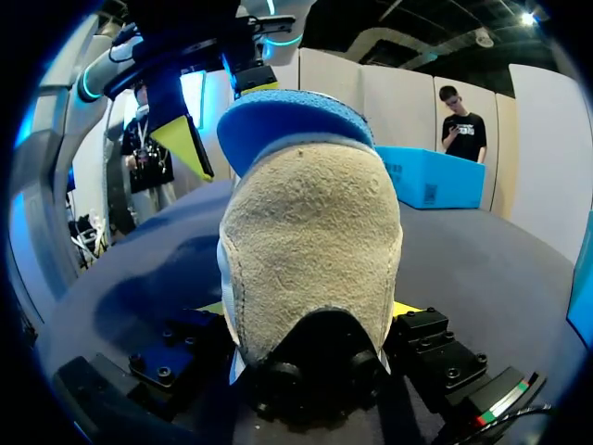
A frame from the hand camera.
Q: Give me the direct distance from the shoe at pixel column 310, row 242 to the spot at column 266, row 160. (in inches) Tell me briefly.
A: About 1.3 inches, straight-line.
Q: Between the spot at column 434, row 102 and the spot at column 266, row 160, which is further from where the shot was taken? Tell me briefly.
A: My answer is the spot at column 434, row 102.
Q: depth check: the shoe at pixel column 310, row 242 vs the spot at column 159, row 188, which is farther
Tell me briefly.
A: That's the spot at column 159, row 188.
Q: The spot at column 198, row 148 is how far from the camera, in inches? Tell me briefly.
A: It's about 3.1 inches away.
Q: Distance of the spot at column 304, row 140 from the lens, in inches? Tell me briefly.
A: It's roughly 2.6 inches from the lens.
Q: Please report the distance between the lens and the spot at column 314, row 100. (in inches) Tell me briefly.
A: 2.4 inches or so.
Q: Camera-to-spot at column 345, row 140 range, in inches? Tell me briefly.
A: Maybe 2.6 inches.
